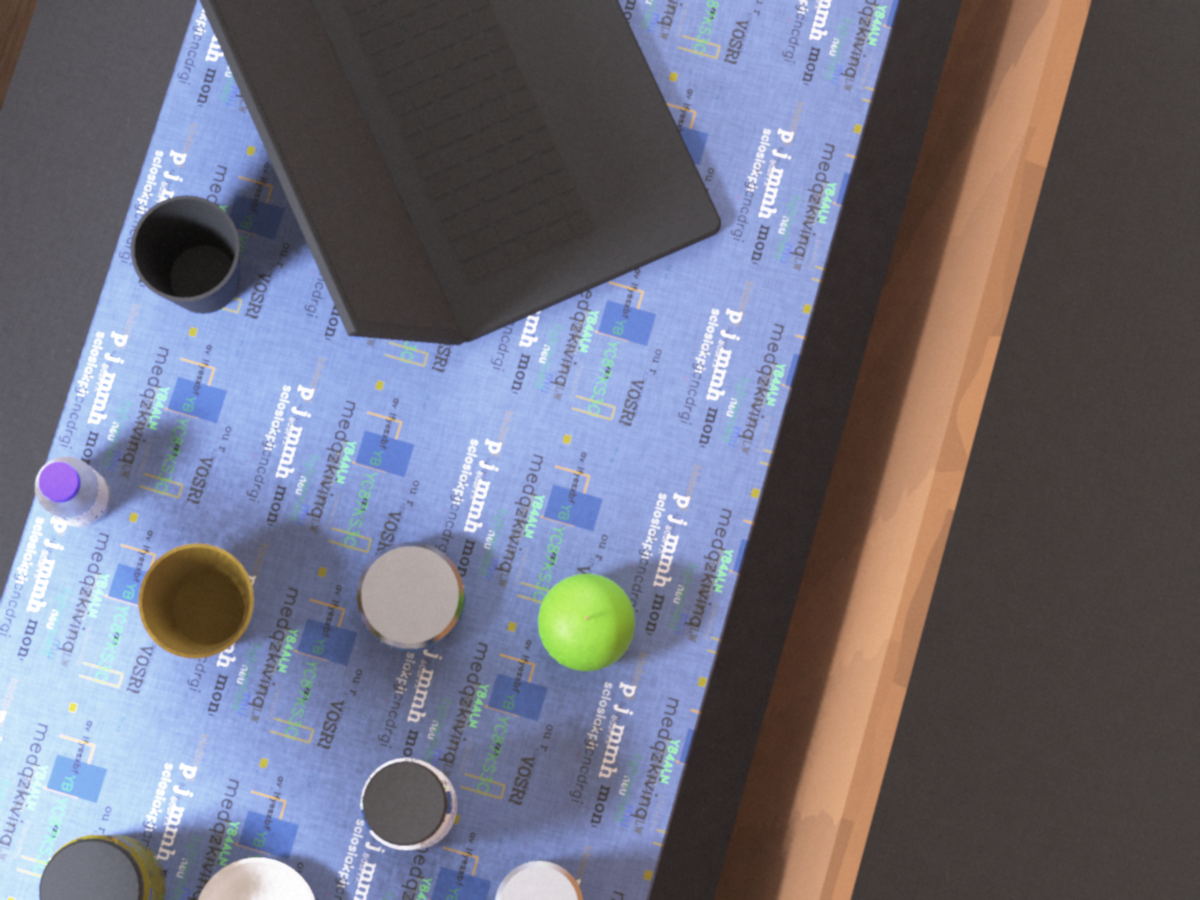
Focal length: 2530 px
Measured from the camera, the can at (x=411, y=596) is 2.0 m away.
The z-distance from the camera to the laptop at (x=463, y=153) is 2.1 m.
Taking depth into account, the bottle at (x=73, y=492) and the spot at pixel (x=273, y=807) are 0.3 m apart.
The estimated depth of the bottle at (x=73, y=492) from the camera is 1.9 m.
Going straight from the can at (x=411, y=596) to the laptop at (x=463, y=153) covers 0.4 m.
The 3D distance between the cup at (x=195, y=601) and the spot at pixel (x=668, y=575) comes to 0.4 m.
